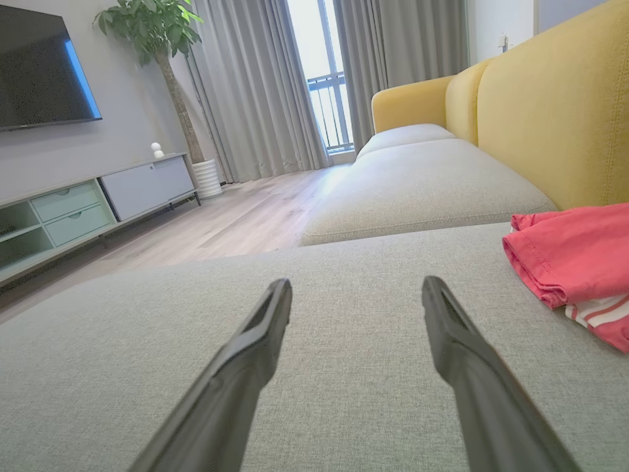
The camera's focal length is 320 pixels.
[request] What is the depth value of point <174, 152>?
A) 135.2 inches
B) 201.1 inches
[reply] A)
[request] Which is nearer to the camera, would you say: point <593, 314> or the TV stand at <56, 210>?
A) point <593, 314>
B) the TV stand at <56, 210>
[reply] A)
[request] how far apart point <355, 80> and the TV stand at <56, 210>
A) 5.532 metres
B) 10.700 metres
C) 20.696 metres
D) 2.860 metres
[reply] D)
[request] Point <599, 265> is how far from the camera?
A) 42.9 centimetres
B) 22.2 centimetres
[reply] B)
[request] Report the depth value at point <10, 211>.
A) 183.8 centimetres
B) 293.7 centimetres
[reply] A)
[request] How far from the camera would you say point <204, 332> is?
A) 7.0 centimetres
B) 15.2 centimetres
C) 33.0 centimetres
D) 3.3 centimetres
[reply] C)
